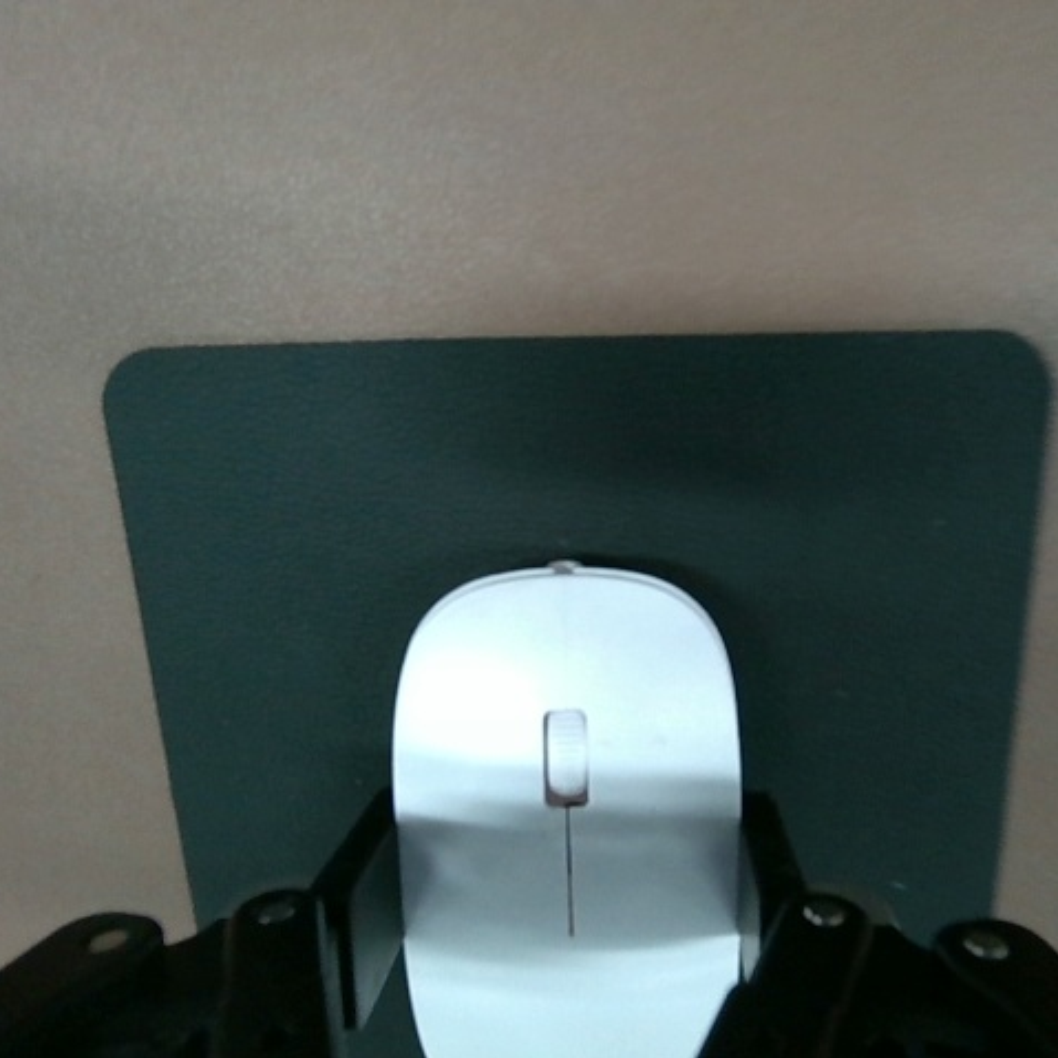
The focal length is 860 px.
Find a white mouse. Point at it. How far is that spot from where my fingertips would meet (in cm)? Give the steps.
Where the fingertips would meet: at (573, 863), depth: about 16.4 cm
White mouse: at (568, 794), depth: about 14.0 cm
Forward = object depth - fingertip depth = 14.0 - 16.4 = -2.4 cm
Right of the fingertips: about 0.1 cm
Down from the fingertips: about -2.1 cm
Straight-line distance = sqrt(forward^2 + right^2 + down^2) = sqrt((-2.4)^2 + 0.1^2 + (-2.1)^2) = 3.2 cm
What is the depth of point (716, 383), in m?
0.144
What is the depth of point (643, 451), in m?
0.147
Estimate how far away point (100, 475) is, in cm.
15.0
